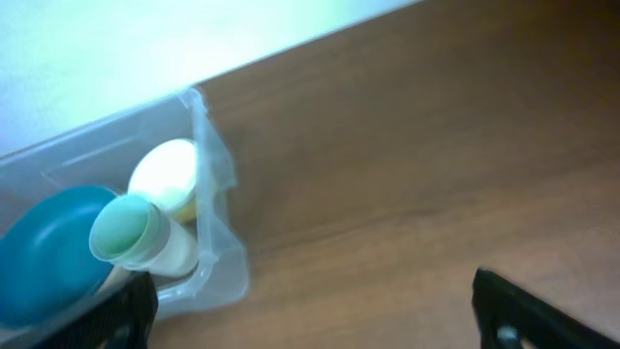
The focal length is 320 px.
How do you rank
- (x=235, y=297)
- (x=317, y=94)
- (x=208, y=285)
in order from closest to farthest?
(x=208, y=285) → (x=235, y=297) → (x=317, y=94)

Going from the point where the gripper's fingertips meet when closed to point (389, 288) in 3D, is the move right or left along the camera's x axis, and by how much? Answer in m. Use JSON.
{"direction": "right", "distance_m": 0.095}

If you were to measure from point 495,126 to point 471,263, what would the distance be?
197mm

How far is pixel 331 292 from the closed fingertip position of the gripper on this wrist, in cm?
30.2

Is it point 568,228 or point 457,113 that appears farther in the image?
point 457,113

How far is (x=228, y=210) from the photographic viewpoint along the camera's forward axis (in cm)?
47.1

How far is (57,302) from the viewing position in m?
0.424

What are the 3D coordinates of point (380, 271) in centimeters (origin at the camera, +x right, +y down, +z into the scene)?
(8.7, 11.7, 37.2)

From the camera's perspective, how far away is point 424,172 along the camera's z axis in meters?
0.422

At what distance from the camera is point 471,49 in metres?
0.508

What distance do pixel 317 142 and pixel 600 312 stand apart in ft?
1.232

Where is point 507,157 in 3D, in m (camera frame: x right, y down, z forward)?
(0.258, -0.020, 0.403)

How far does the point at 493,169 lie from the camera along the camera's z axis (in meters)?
0.399

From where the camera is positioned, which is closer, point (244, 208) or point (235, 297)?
point (235, 297)

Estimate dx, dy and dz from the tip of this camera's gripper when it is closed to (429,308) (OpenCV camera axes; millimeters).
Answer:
(133, 112, 245)

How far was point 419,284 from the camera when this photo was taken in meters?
0.354

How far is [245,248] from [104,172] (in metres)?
0.278

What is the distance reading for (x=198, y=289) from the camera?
0.313 m

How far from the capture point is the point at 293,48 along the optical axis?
0.629 m

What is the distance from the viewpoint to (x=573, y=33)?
0.473 meters

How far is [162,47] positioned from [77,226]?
349mm

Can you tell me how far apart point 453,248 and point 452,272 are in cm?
2.8

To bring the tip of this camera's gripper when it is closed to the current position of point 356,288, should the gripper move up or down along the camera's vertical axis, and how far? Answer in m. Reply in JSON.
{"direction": "down", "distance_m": 0.101}

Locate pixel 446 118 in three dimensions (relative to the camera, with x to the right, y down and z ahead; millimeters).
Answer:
(202, -79, 455)

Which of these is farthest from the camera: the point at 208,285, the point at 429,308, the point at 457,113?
the point at 457,113

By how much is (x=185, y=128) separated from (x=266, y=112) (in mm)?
145

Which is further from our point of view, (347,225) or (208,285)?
(347,225)
